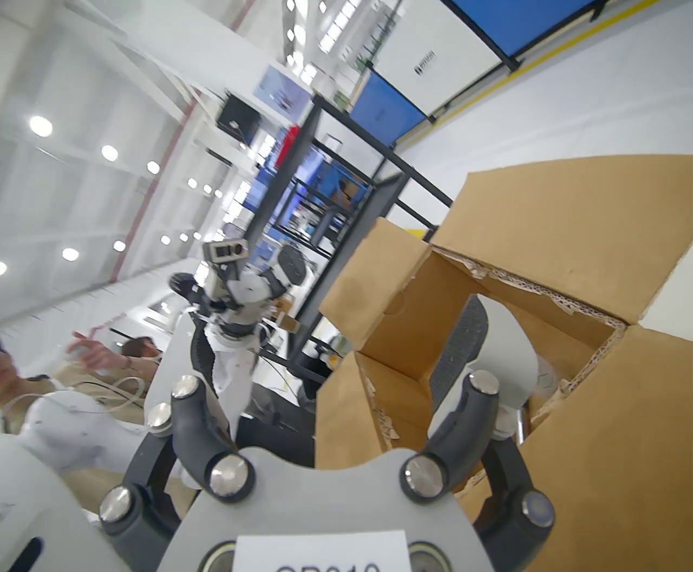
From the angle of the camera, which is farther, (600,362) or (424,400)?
(424,400)

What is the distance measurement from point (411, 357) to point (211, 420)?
465 millimetres

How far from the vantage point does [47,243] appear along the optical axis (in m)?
3.65

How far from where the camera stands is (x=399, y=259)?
0.47 metres

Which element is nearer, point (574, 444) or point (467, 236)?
point (574, 444)

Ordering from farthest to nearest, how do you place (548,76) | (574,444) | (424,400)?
(548,76)
(424,400)
(574,444)

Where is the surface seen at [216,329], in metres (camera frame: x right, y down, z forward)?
(-0.179, 0.064, 0.385)

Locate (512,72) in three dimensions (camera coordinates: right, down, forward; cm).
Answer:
(152.4, -187.6, 209.8)

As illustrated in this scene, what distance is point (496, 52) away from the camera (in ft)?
6.93

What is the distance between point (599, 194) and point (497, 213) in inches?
4.32

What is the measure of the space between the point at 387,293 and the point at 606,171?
0.33 m

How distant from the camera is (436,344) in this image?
49.0 centimetres

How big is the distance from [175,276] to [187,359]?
1.77m

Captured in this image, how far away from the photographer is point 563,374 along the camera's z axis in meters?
0.30

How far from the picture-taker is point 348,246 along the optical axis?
0.98 m

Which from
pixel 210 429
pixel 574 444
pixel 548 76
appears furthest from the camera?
pixel 548 76

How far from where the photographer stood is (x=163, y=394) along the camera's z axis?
85 millimetres

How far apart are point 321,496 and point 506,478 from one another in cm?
5.5

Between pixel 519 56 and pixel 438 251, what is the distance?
2.91 meters

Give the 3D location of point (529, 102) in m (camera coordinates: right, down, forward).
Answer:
(1.334, -1.293, 1.692)

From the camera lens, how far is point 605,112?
1.11 m

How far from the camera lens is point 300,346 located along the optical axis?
0.90 metres

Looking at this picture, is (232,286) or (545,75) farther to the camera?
(545,75)
